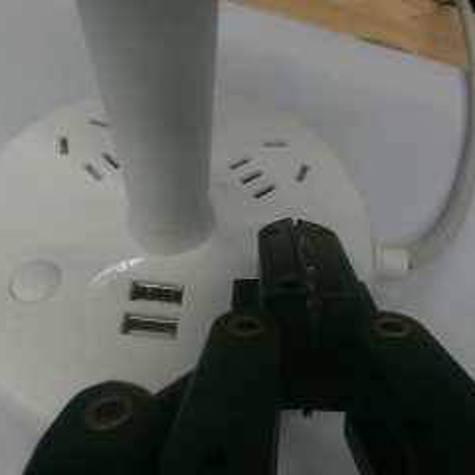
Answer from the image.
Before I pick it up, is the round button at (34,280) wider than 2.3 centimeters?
No
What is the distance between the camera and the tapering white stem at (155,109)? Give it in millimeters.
77 millimeters
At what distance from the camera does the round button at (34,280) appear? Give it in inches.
4.3 inches
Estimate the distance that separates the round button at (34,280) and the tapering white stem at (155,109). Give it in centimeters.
5.9 centimeters
